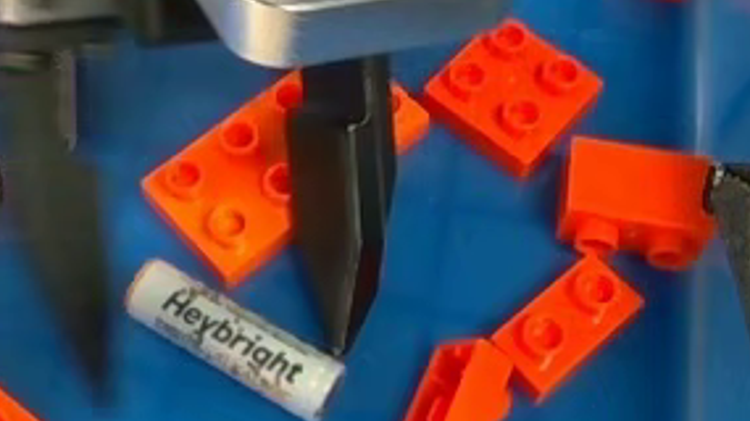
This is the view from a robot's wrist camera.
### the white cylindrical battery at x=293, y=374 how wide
0.013 m.

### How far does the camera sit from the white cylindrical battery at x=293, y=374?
0.201 m.

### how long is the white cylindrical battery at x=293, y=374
0.046 m.

